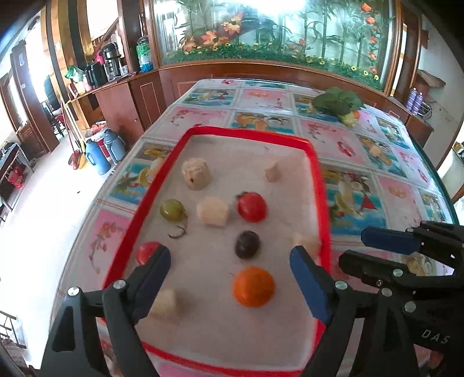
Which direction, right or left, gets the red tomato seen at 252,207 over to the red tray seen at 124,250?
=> left
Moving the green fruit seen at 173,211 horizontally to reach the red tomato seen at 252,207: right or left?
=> right
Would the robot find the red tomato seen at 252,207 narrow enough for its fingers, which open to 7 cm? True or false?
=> True.
